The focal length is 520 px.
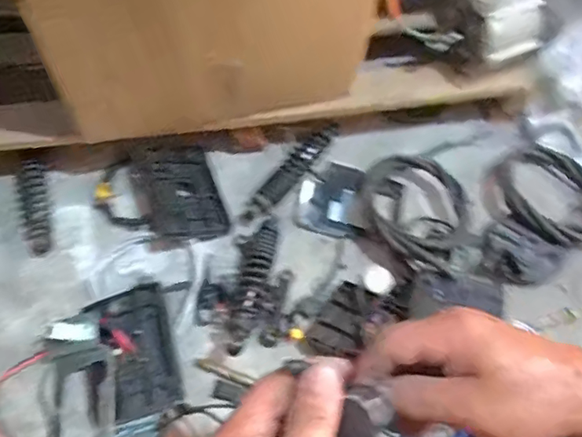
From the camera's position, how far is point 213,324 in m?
0.799

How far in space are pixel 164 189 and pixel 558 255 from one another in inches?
24.99

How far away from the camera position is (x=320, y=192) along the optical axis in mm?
895

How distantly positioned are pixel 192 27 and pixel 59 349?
47.6 centimetres

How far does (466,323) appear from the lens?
0.305 metres

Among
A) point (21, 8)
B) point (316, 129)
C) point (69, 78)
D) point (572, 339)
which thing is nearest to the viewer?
point (21, 8)

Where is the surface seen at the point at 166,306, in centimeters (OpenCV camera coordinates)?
(-18.6, 13.1, 78.1)

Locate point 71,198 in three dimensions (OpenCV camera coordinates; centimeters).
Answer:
(-35.8, -3.3, 85.2)

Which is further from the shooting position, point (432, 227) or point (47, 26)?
point (432, 227)

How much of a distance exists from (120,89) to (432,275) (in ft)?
1.688

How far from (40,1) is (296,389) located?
54.0cm

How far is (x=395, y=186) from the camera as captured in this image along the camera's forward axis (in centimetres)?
92.0

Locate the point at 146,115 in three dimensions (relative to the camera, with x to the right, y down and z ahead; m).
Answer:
(-0.208, -0.148, 0.753)

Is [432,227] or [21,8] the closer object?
[21,8]

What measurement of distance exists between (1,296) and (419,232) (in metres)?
0.651

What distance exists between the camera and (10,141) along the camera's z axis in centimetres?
81.5

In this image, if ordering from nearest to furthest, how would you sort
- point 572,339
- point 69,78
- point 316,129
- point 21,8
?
point 21,8, point 69,78, point 572,339, point 316,129

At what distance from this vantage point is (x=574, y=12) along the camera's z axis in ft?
3.198

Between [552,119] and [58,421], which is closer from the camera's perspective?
[58,421]

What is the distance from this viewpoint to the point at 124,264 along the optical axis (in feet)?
2.679

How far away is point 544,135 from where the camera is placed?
0.955 metres

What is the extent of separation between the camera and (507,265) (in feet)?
2.667

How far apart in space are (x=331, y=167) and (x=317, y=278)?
203 millimetres
